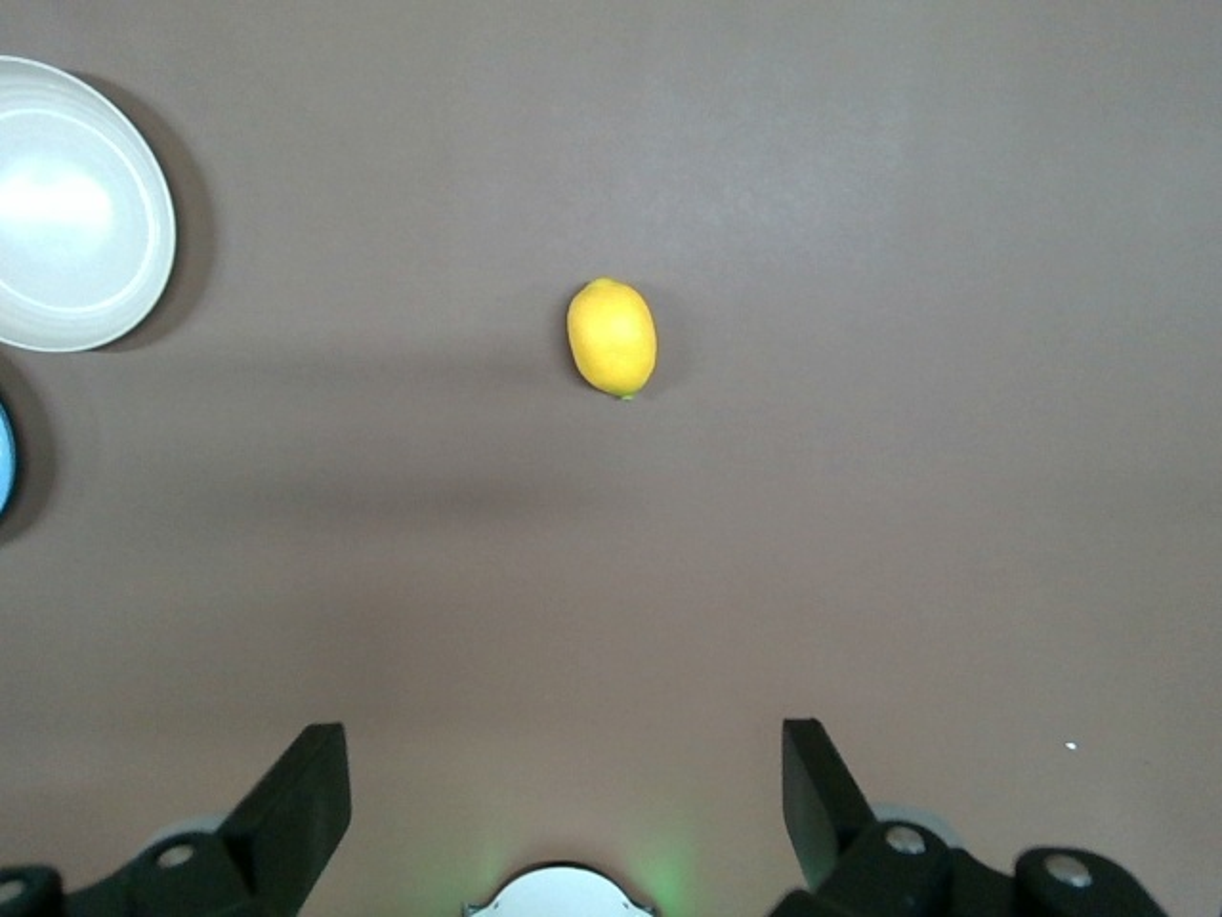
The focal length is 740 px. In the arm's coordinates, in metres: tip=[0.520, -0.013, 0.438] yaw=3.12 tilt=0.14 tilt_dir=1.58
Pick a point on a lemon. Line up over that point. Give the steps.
Lemon: pixel (613, 339)
Going straight down, the gripper lands at: (593, 396)
Gap right in the picture ≈ 0.016 m
Gap up in the picture ≈ 0.050 m
Picture right, in the arm's axes = (cos(yaw), sin(yaw)) = (cos(3.12), sin(3.12)) = (-1.000, 0.022)
Picture up, in the arm's axes = (-sin(yaw), cos(yaw)) = (-0.022, -1.000)
Move = gap right · picture right + gap up · picture up = 0.016 · (-1.000, 0.022) + 0.050 · (-0.022, -1.000) = (-0.017, -0.050) m
New position = tip + move = (0.520, -0.013) + (-0.017, -0.050) = (0.503, -0.063) m
Length of the move = √((-0.017)² + (-0.050)²) = 0.053 m
Lined up already (within 0.02 m)? 0.053 ≥ 0.02, so no
